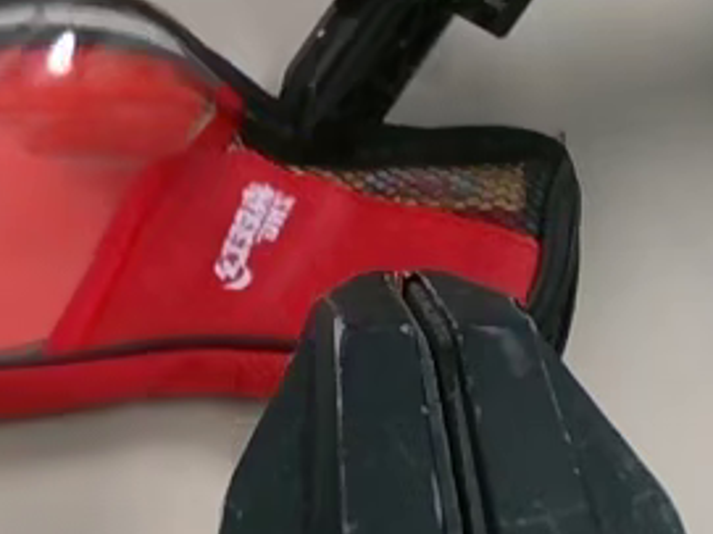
Query: Camera-to-pixel 435,461 range? Answer in centimeters. Tell me briefly.
Result: Roughly 6.7 centimetres.
Query: need distance pixel 106,143 to pixel 435,461
Answer in centimeters. Tell me briefly.
Result: Best guess: 28.2 centimetres.
Query: Tell me how far into the scene pixel 701,324 sits, measured from the camera. Answer in centimeters. Tell me briefly.
Result: Somewhere near 27.3 centimetres.
Query: If you stretched a string from pixel 424,285 straight to pixel 303,82, how long would it be? Answer in centimeters. Answer in a sentence.
Result: The distance is about 23.1 centimetres.
Query: Which is closer: pixel 424,285, pixel 303,82? Tell me briefly.
Result: pixel 424,285
